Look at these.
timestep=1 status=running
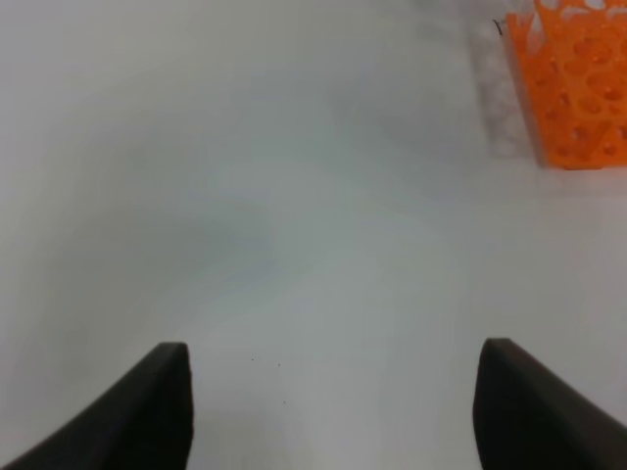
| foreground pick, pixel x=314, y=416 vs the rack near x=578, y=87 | pixel x=314, y=416 |
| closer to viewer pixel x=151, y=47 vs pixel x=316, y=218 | pixel x=316, y=218 |
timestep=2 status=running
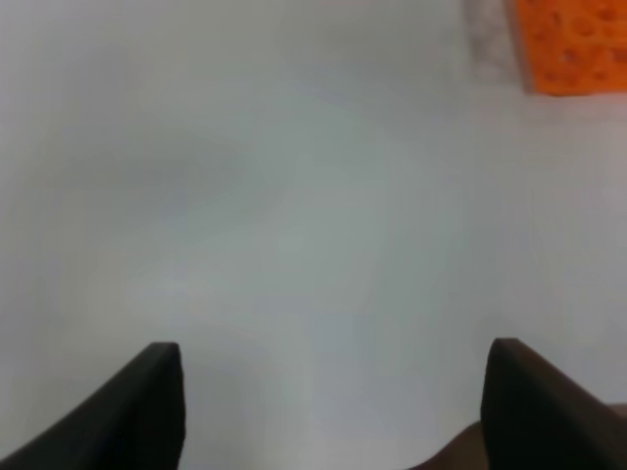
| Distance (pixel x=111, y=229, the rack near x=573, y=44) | 0.315 meters |
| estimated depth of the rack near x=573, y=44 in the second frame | 0.385 meters |
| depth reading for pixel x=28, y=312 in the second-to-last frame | 0.377 meters |
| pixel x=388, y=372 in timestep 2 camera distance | 0.343 meters |
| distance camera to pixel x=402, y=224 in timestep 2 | 0.379 meters |
